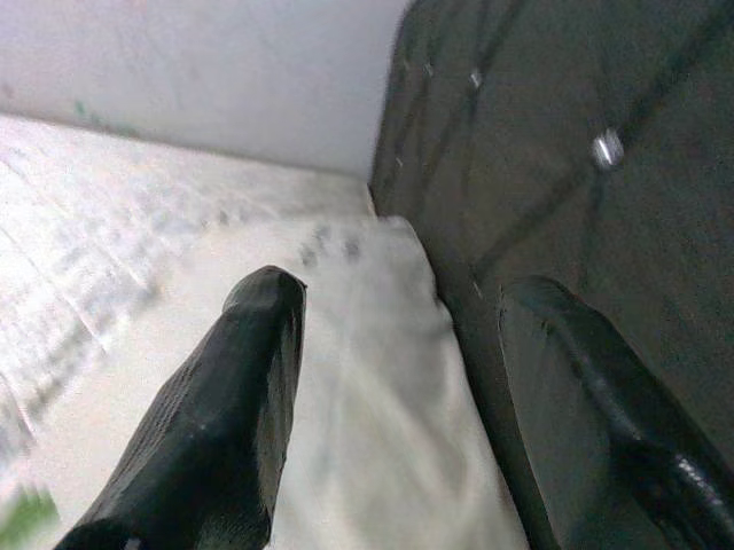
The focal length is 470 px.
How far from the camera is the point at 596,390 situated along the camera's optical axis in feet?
0.212

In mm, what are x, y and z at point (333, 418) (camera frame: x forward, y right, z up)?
(271, -19, -86)

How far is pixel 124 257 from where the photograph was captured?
71.6cm

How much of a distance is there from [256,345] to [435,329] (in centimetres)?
35.6

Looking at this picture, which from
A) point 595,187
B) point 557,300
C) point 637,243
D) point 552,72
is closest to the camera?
point 557,300

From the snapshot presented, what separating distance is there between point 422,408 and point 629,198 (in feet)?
0.573

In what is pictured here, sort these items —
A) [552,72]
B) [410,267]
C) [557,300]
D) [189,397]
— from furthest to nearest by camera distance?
[410,267] > [552,72] > [557,300] > [189,397]

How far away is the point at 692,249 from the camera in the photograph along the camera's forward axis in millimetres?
209

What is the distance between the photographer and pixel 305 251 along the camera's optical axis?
45.9cm

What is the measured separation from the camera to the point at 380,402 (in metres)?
0.291

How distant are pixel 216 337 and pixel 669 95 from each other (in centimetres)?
26.6

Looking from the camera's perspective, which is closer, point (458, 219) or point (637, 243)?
point (637, 243)

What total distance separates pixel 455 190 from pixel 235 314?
0.504 m

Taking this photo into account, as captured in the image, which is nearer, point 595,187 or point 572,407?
point 572,407

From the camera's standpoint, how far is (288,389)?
0.080 m

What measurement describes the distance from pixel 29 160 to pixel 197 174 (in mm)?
342

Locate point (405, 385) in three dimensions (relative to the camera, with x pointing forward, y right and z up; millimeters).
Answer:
(315, 26, -78)

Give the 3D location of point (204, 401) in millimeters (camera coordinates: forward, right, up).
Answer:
(60, -21, -17)

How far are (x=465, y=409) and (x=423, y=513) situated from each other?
4.03 inches

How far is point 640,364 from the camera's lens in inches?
2.70

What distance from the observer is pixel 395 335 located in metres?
0.367

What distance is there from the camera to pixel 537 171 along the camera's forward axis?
365 millimetres

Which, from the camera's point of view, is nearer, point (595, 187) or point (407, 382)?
point (595, 187)
